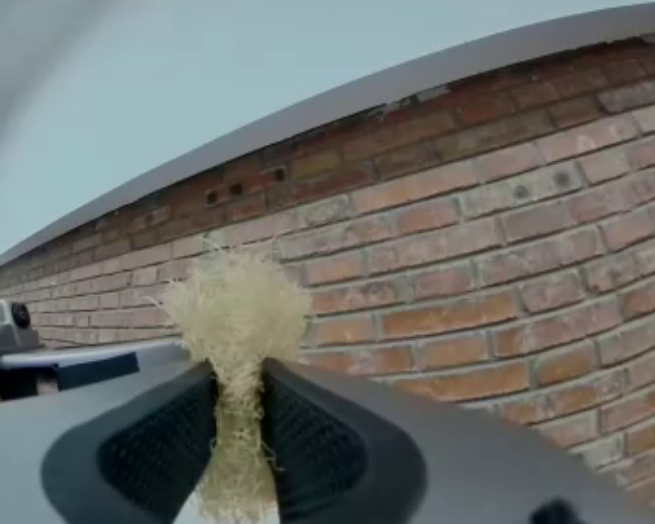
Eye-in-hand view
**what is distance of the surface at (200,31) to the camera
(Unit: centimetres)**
60.9 cm.

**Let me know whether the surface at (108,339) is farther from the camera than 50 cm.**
Yep.

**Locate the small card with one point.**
Not found.

